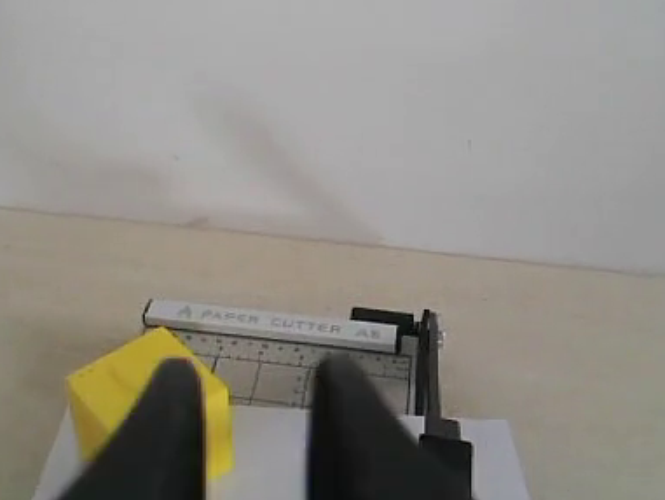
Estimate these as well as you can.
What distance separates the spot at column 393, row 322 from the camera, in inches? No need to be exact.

~22 inches.

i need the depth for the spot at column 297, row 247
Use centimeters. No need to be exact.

~68 centimeters.

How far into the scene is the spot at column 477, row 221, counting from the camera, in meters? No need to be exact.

~0.65 meters.

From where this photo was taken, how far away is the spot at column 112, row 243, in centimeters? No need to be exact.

~69 centimeters.

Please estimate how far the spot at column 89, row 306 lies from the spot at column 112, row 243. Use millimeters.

~77 millimeters.

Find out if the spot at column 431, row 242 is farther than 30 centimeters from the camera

Yes.

